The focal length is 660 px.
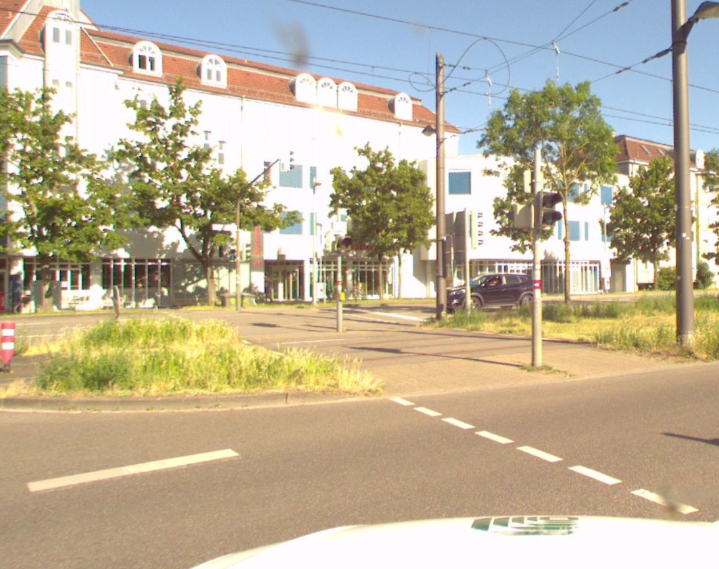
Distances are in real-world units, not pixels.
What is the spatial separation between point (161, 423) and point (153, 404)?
34.7 inches

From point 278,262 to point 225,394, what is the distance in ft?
140

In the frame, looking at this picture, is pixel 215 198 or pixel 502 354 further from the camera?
pixel 215 198

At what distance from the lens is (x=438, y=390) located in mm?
8718

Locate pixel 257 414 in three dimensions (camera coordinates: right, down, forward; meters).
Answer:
(-1.01, 1.40, 7.66)

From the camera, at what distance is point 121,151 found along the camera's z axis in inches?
1577

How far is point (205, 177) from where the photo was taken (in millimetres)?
39075

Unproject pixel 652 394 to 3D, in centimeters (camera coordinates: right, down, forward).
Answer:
(365, 138, 762)

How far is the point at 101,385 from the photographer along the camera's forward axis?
8.88 meters

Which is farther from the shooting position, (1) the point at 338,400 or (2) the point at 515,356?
(2) the point at 515,356

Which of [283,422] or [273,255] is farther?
[273,255]

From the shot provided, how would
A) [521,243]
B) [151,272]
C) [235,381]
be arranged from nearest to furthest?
[235,381]
[521,243]
[151,272]

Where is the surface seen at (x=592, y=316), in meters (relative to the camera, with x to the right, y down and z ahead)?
(7.52, 1.04, 19.96)

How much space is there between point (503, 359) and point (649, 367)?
252 centimetres

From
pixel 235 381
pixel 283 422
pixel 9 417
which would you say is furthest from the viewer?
pixel 235 381

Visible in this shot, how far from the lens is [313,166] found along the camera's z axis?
4902cm

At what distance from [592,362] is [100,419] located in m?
7.06

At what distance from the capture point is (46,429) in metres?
7.45

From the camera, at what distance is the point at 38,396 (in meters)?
8.87

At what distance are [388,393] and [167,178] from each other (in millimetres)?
38592

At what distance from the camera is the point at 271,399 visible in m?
8.28

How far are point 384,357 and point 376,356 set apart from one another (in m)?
0.20

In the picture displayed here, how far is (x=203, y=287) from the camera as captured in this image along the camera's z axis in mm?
45535
